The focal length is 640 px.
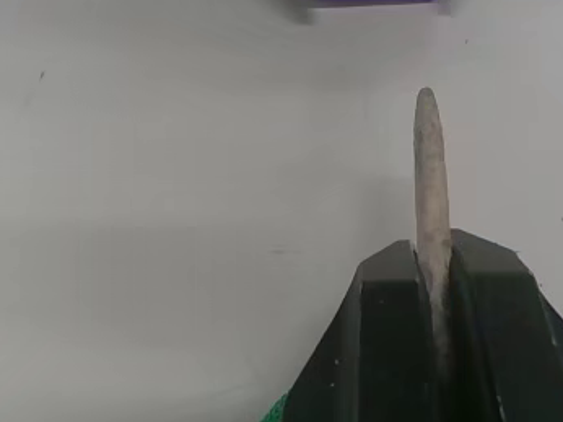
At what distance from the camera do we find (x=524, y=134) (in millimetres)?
121

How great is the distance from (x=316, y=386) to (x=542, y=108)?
3.28 inches

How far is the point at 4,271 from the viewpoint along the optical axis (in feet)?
0.385

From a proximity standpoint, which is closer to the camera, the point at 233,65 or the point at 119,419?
the point at 119,419

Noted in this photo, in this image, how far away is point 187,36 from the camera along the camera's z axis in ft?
0.456

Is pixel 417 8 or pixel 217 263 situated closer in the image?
pixel 217 263

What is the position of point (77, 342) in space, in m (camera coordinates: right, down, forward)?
(-0.033, 0.021, 0.110)

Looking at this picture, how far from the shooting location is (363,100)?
12.8cm

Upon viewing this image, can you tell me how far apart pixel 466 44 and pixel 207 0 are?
5.7 cm

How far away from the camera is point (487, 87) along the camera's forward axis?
0.418 feet

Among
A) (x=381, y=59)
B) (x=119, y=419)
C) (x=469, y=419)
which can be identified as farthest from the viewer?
(x=381, y=59)

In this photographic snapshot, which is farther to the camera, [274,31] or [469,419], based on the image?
[274,31]

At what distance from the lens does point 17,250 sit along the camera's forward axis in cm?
11.9

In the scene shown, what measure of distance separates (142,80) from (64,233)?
35mm

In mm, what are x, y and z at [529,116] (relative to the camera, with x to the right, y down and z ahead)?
(50, -19, 123)

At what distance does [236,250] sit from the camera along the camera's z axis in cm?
11.5

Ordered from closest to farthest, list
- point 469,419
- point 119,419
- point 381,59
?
point 469,419
point 119,419
point 381,59

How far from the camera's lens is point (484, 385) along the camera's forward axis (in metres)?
0.063

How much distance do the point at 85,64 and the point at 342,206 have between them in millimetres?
62

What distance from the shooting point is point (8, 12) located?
14.6 cm

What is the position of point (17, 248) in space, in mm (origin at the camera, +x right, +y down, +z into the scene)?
(-46, 6, 119)

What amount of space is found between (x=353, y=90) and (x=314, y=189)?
2.4 cm
